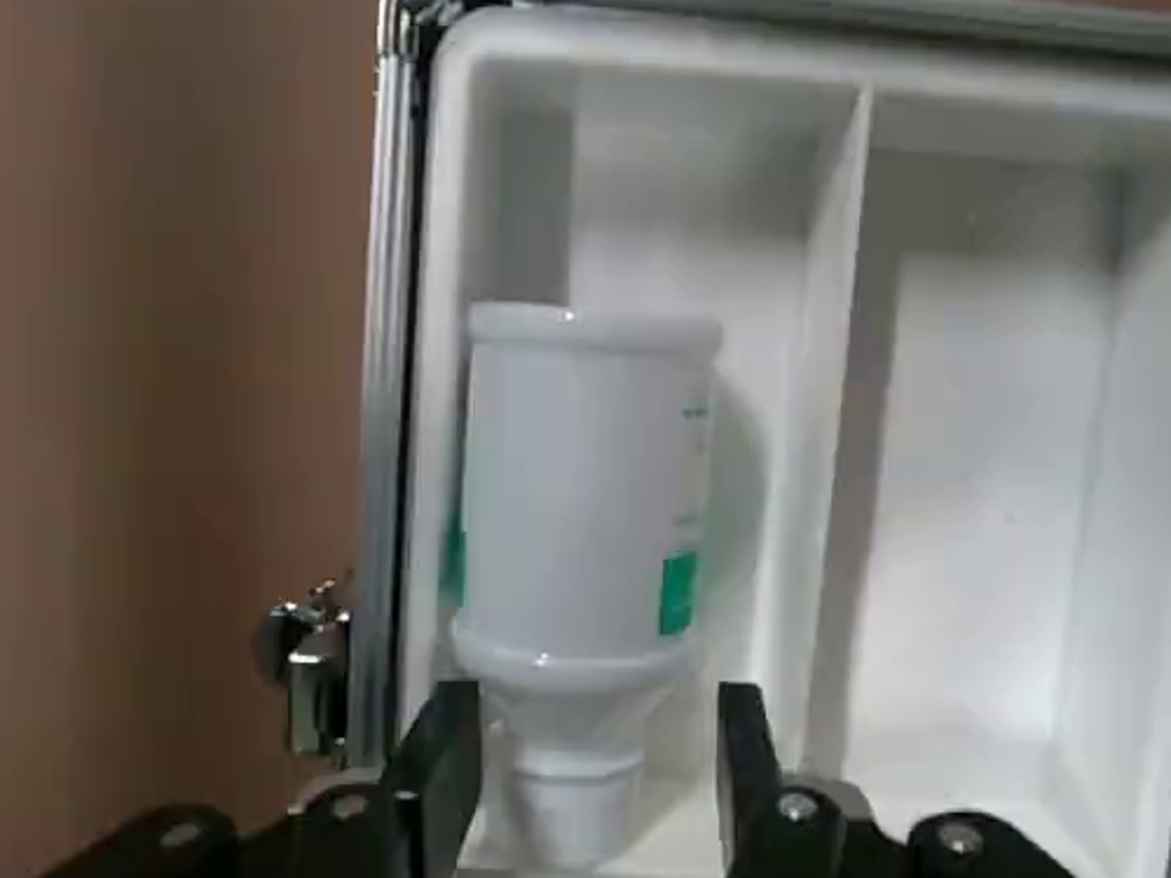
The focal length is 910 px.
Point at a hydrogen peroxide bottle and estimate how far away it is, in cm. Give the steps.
Position in the image: (577, 539)
Edges: (557, 863), (595, 317)
Apparent size = √((595 − 557)² + (863 − 317)²) = 547 px
Physical size ≈ 9.7 cm
Distance = focal length × physical size / apparent size = 910 × 9.7 / 547 = 16.1 cm
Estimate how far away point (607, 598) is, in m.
0.149
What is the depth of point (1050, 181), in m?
0.185
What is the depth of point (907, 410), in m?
0.190
